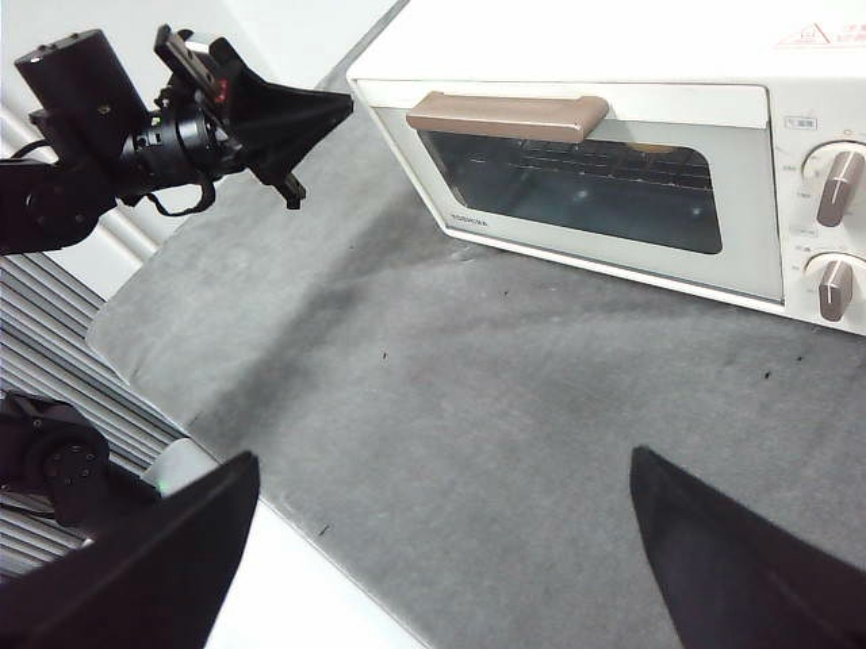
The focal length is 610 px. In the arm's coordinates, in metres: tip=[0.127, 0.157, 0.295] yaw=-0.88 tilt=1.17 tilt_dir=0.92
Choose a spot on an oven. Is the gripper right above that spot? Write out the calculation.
Oven: at (582, 54)
Spot straight below the gripper: below the picture
Offset right in the picture ≈ 0.048 m
Offset up in the picture ≈ 0.269 m
Picture right, in the arm's axes = (cos(yaw), sin(yaw)) = (cos(-0.88), sin(-0.88)) = (0.637, -0.771)
Picture up, in the arm's axes = (-sin(yaw), cos(yaw)) = (0.771, 0.637)
Move = offset right × picture right + offset up × picture up = 0.048 × (0.637, -0.771) + 0.269 × (0.771, 0.637) = (0.238, 0.134) m
Target = tip + move = (0.127, 0.157) + (0.238, 0.134) = (0.365, 0.291) m
Length of the move = √(0.238² + 0.134²) = 0.273 m
Lined up (within 0.02 m)? 0.273 ≥ 0.02, so no
